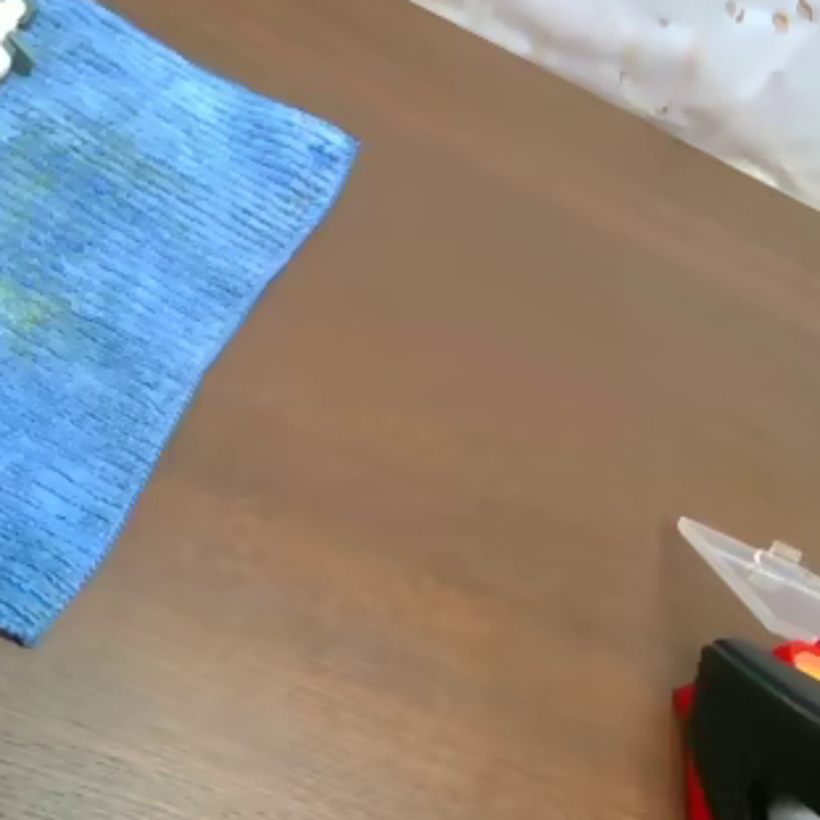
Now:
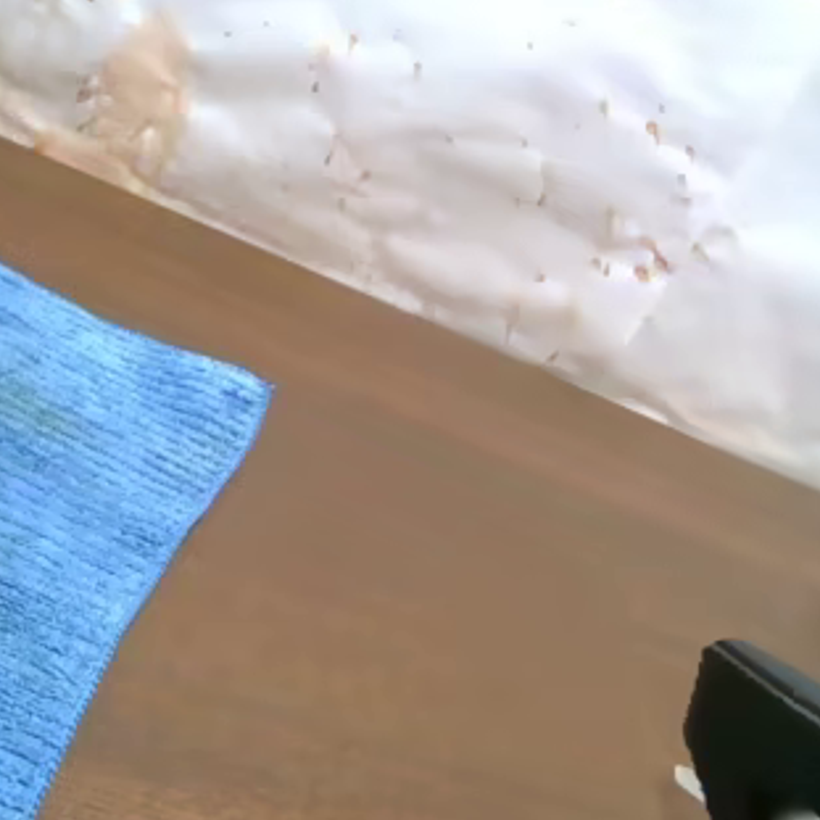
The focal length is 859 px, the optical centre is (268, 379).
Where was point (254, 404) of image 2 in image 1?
[339, 161]
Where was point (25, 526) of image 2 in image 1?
[123, 274]
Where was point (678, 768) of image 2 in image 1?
[681, 521]
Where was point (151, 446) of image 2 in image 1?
[238, 201]
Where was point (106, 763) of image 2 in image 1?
[187, 475]
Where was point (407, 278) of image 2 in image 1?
[518, 16]
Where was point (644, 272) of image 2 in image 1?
[783, 20]
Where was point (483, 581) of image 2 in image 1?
[539, 342]
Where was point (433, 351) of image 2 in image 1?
[535, 101]
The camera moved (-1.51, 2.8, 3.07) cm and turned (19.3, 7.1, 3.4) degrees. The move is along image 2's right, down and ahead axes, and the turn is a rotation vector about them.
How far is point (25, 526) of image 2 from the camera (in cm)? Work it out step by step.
In image 1: (123, 274)
Lens distortion: small
Without the rotation = (123, 274) rotated by (-19.3, -7.1, -3.4) degrees = (9, 581)
Shift in y = 581 - 526 = 55 px
Pixels from centre = 581 - 379 = 202 px
Depth = (focal length · move down - pixels from centre · move ahead) / shift = (859 · 2.8 - 202 · 3.07) / 55 = (2405.2 - 620.14) / 55 = 1785.06 / 55 = 32.5 cm
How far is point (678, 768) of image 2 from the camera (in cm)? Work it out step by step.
In image 1: (681, 521)
Lens distortion: small
Without the rotation = (681, 521) rotated by (-19.3, -7.1, -3.4) degrees = (611, 807)
Shift in x = 611 - 678 = -67 px
Pixels from centre = 611 - 268 = 343 px
Depth = (focal length · move right - pixels from centre · move ahead) / shift = (859 · (-1.51) - 343 · 3.07) / (-67) = (-1297.09 - 1053.01) / (-67) = -2350.1 / (-67) = 35.1 cm
